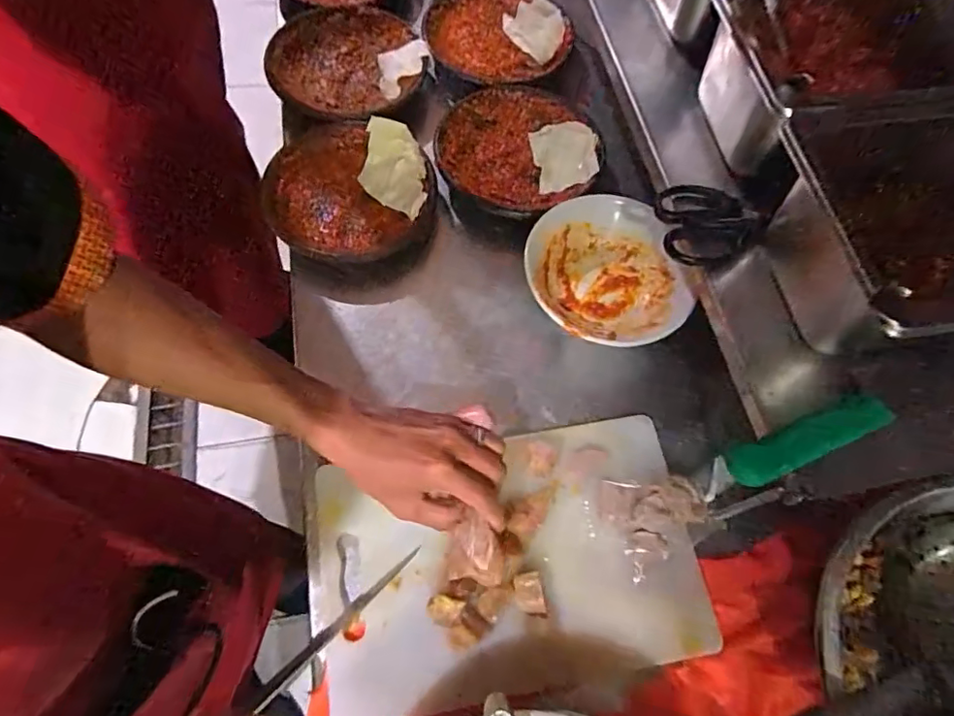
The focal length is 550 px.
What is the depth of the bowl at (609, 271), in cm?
52.6
